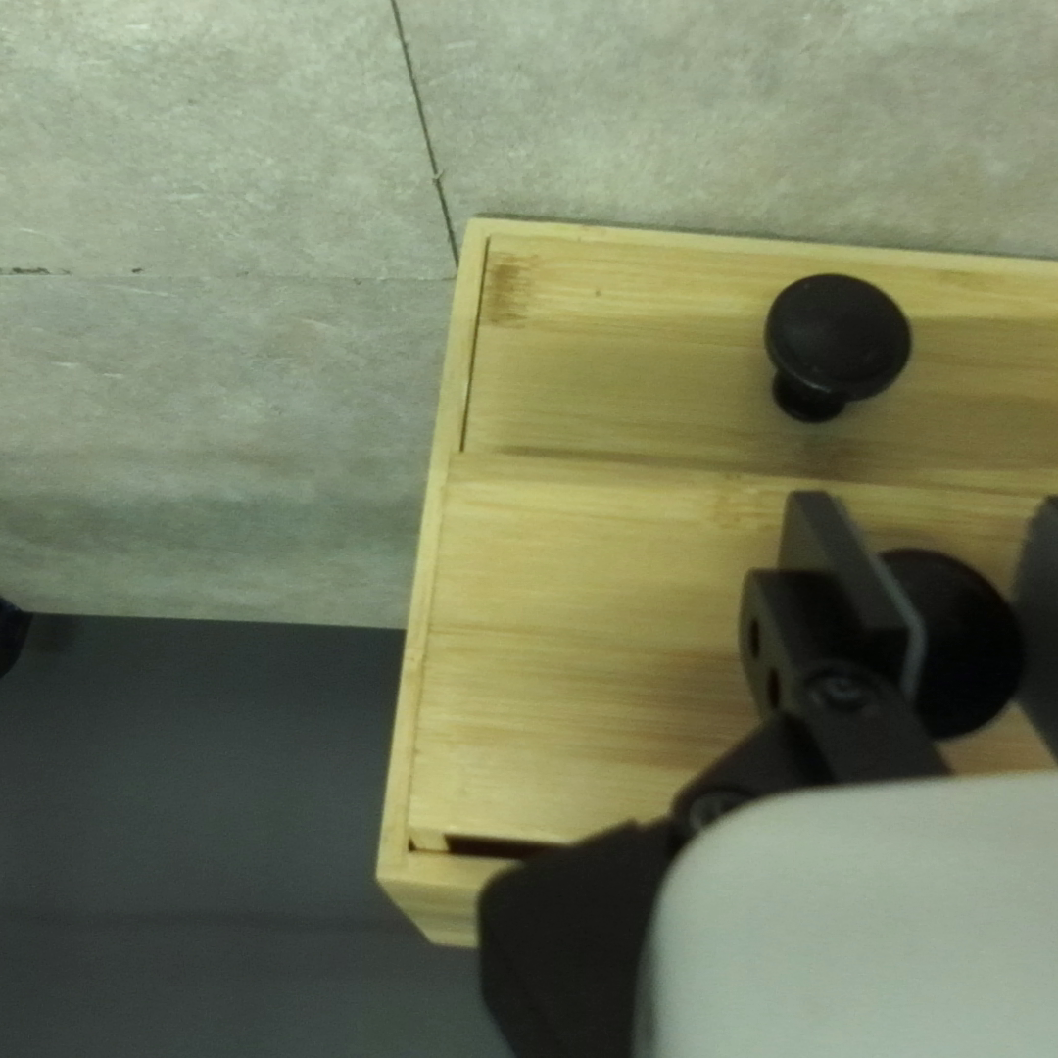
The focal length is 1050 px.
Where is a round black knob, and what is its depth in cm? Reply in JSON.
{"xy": [960, 646], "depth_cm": 16.2}
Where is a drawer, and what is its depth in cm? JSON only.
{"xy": [599, 646], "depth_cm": 18.7}
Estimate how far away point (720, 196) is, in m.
0.255
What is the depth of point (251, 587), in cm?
53.7
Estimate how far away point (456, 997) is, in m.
0.558
